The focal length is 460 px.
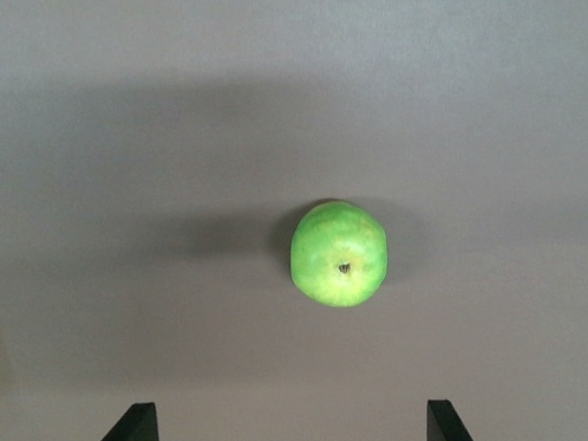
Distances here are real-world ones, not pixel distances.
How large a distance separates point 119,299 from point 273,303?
13.9 centimetres

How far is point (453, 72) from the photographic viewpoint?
34.3 cm

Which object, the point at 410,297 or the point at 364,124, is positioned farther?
the point at 410,297

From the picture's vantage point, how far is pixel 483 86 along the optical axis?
34.4cm

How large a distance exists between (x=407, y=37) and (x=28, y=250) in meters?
0.358

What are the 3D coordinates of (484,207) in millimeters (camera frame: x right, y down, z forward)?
(160, -11, 375)

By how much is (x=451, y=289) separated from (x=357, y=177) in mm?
135

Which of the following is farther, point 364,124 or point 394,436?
point 394,436

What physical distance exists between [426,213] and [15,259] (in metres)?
0.358

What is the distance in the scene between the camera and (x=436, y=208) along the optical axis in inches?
14.85

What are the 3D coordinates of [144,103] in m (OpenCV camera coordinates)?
(-0.114, -0.089, 0.362)

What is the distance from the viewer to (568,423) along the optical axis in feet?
1.457

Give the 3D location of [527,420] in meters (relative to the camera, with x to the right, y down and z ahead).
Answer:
(0.241, 0.206, 0.445)

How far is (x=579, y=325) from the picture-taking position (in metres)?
0.407

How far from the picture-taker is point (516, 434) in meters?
0.451

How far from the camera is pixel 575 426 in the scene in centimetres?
44.5

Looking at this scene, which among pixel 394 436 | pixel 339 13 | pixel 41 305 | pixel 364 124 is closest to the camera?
pixel 339 13

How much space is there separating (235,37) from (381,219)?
0.181m

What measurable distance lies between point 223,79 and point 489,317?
0.309m

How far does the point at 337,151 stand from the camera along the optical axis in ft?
1.202

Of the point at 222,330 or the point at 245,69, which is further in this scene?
the point at 222,330

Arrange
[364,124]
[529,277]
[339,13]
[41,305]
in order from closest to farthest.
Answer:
[339,13] → [364,124] → [529,277] → [41,305]

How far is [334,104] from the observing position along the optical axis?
35.5 cm
